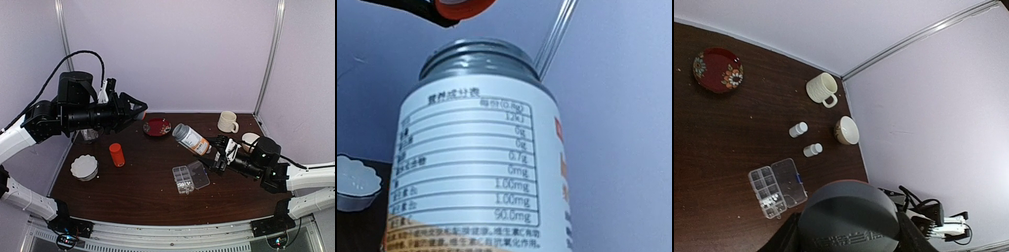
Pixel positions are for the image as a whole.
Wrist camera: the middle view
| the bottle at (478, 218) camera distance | 7 cm. |
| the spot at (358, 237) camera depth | 47 cm. |
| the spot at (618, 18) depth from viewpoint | 79 cm. |
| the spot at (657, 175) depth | 63 cm. |
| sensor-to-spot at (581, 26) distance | 88 cm. |
